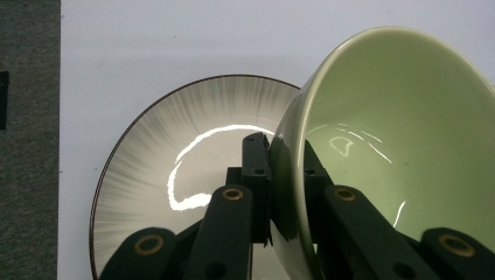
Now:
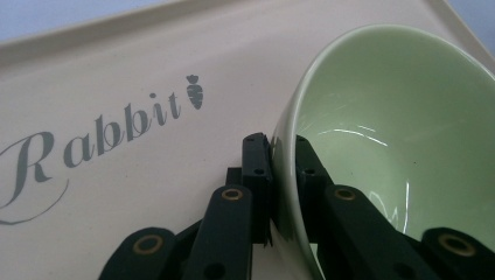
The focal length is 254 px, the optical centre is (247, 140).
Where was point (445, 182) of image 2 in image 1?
out of view
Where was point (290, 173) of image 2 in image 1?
moved
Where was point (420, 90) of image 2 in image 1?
out of view
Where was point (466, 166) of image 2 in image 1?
out of view
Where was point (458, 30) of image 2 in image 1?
out of view
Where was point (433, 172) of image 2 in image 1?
out of view
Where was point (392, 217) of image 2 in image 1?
out of view
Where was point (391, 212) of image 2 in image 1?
out of view
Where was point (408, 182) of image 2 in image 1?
out of view
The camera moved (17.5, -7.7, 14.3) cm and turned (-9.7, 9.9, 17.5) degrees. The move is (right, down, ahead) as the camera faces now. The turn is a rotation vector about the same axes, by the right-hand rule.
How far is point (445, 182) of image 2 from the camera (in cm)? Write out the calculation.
Match in image 1: out of view, so can't triangulate
Estimated depth ~ 11.4 cm
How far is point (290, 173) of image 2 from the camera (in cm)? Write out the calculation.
Match in image 1: it moved, so can't triangulate
Estimated depth ~ 7.2 cm
